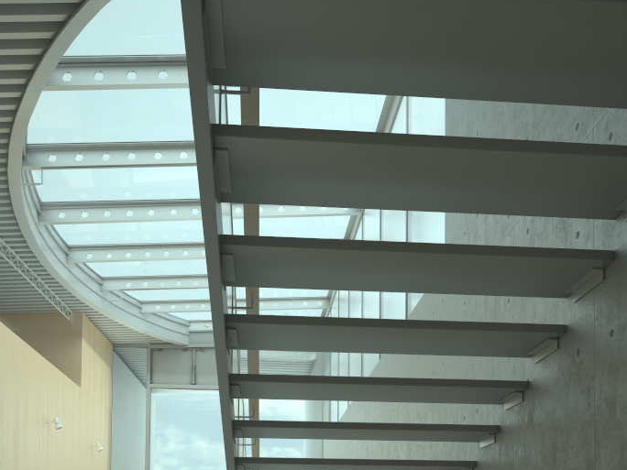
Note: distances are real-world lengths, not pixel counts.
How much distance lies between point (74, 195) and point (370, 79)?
9.20 meters

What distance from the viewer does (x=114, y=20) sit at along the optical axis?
7.83 metres

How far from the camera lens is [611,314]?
10.1ft

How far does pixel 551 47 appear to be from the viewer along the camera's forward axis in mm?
2499

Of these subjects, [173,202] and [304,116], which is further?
[173,202]

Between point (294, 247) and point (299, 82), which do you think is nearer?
point (299, 82)

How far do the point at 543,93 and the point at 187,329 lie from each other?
15.8 m

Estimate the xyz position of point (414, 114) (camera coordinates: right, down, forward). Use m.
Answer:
(0.95, -1.06, 8.06)

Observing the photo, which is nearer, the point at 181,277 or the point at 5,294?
the point at 5,294

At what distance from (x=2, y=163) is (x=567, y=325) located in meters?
7.31

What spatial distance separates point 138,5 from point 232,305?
378cm

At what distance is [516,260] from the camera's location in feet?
10.3

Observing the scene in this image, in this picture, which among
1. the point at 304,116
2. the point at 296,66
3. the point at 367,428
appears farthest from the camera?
the point at 304,116

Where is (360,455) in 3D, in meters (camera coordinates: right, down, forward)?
(0.64, 2.88, 10.33)

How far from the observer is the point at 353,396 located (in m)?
4.17

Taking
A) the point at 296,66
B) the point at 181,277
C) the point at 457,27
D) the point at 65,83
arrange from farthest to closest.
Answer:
1. the point at 181,277
2. the point at 65,83
3. the point at 296,66
4. the point at 457,27

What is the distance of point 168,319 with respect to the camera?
17.3m

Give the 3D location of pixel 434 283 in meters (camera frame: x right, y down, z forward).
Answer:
(0.51, 0.20, 3.42)

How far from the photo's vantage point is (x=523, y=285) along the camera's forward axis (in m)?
3.42

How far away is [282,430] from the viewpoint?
4.33 m

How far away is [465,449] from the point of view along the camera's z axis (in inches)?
197

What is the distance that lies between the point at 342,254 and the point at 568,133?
134 centimetres

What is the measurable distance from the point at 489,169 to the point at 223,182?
0.91 meters
